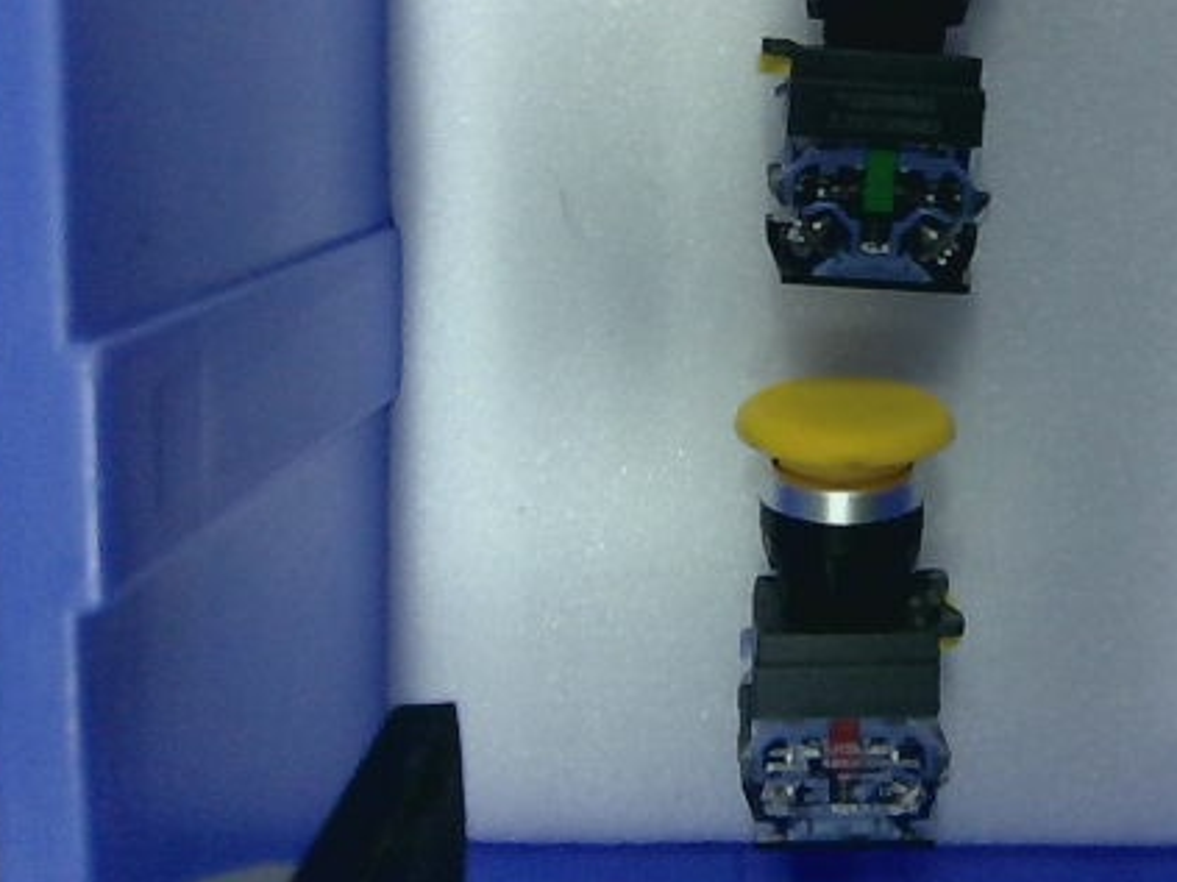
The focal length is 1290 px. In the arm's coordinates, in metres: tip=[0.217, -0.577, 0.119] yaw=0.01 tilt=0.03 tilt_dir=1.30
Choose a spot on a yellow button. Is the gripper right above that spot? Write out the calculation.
Yellow button: pixel (836, 429)
Where the gripper would land: (839, 568)
Offset right in the image ≈ -0.001 m
Offset up in the image ≈ 0.024 m
Image right, in the arm's axes = (cos(yaw), sin(yaw)) = (cos(0.01), sin(0.01)) = (1.000, 0.010)
Image up, in the arm's axes = (-sin(yaw), cos(yaw)) = (-0.010, 1.000)
Move = offset right * image right + offset up * image up = -0.001 * (1.000, 0.010) + 0.024 * (-0.010, 1.000) = (-0.001, 0.024) m
Goal = tip + move = (0.217, -0.577) + (-0.001, 0.024) = (0.216, -0.553) m
Length of the move = sqrt((-0.001)^2 + 0.024^2) = 0.024 m
Lined up (within 0.02 m)? 0.024 >= 0.02, so no
